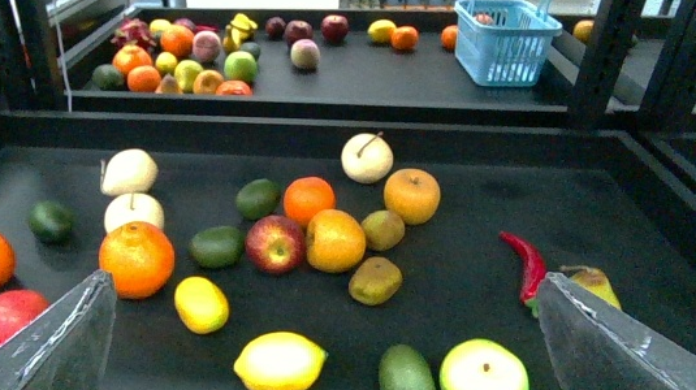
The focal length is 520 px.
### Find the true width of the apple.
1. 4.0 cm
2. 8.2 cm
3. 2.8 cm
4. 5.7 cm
2.

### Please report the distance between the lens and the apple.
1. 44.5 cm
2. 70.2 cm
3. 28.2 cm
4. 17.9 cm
2.

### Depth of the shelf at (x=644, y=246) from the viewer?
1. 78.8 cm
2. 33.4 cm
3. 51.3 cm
1.

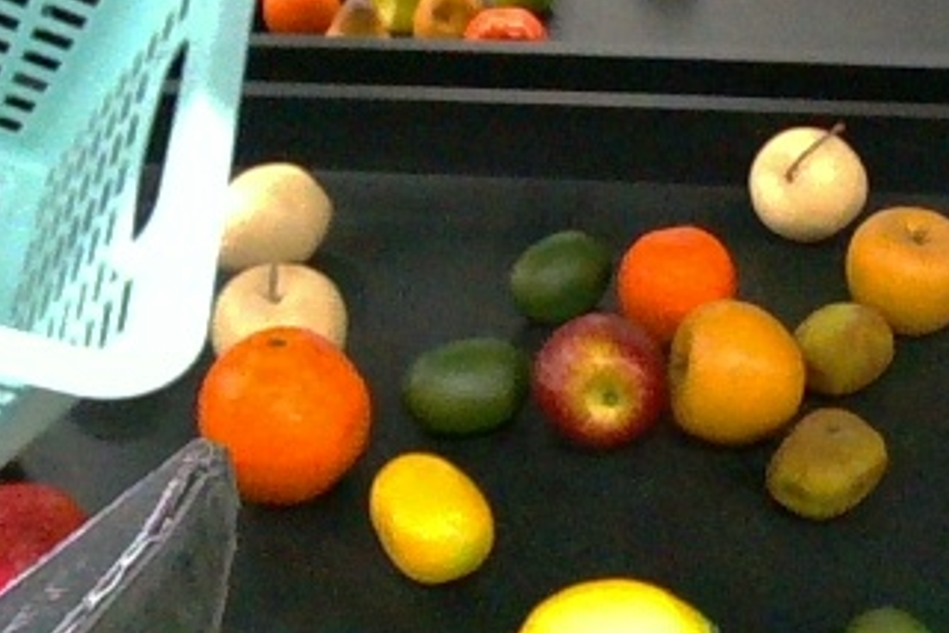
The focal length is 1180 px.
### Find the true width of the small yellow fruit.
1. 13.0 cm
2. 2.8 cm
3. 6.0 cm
3.

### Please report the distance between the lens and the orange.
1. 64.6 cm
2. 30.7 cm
1.

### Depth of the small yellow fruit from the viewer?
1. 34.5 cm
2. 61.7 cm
2.

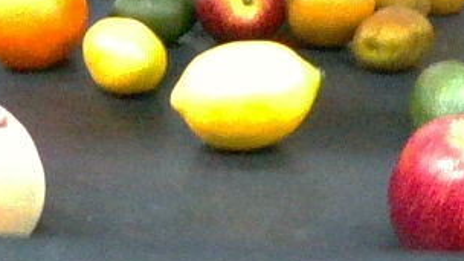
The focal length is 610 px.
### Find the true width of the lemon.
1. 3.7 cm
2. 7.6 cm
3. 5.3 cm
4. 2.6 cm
2.

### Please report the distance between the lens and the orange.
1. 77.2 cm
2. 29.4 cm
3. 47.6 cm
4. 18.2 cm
3.

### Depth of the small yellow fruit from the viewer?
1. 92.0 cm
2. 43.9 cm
2.

